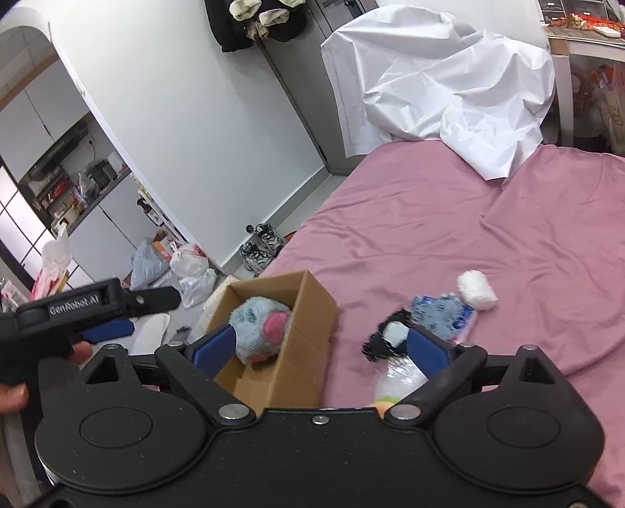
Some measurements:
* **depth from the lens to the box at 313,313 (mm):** 357
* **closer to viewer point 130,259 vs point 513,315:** point 513,315
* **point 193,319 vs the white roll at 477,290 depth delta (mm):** 1090
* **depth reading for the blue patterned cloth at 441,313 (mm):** 294
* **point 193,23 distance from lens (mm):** 1017
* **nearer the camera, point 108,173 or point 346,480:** point 346,480
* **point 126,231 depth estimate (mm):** 2082
